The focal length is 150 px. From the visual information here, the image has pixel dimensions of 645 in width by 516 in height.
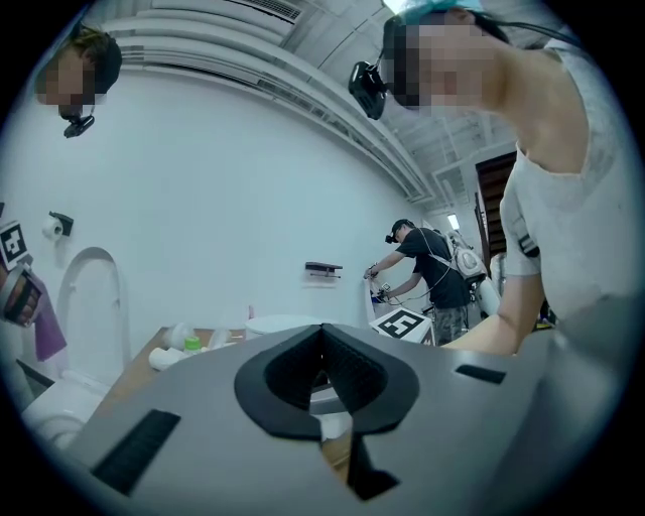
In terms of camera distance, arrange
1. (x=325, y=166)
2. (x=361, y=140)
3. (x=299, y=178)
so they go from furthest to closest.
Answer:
(x=361, y=140)
(x=325, y=166)
(x=299, y=178)

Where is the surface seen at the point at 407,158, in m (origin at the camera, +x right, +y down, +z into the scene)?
(1.104, -1.291, 1.622)

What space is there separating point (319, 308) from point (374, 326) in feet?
3.086

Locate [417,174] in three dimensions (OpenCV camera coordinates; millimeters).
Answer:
(1409, -1233, 1879)

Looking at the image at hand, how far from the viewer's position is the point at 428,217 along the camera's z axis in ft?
10.972

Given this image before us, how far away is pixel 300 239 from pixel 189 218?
28.12 inches

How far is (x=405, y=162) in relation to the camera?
1.777 meters

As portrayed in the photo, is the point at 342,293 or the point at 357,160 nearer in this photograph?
the point at 342,293

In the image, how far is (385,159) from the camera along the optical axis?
6.142 ft

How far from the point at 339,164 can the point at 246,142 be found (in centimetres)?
93.9

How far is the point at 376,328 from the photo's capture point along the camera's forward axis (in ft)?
0.686

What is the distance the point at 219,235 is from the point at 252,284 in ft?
1.139

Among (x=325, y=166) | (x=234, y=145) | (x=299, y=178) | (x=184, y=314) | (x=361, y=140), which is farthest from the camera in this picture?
(x=361, y=140)

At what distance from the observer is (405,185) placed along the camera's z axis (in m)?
2.268

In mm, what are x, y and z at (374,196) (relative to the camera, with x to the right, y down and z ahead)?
(652, -781, 1787)

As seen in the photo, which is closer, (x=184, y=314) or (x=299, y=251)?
(x=184, y=314)

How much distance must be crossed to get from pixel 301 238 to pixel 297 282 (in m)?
0.321

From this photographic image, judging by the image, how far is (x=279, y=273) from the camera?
961 millimetres

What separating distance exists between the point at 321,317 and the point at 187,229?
41.39 inches

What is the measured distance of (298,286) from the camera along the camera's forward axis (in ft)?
3.384

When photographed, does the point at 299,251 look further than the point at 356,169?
No

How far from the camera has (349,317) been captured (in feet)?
4.180

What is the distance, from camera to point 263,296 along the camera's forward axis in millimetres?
881
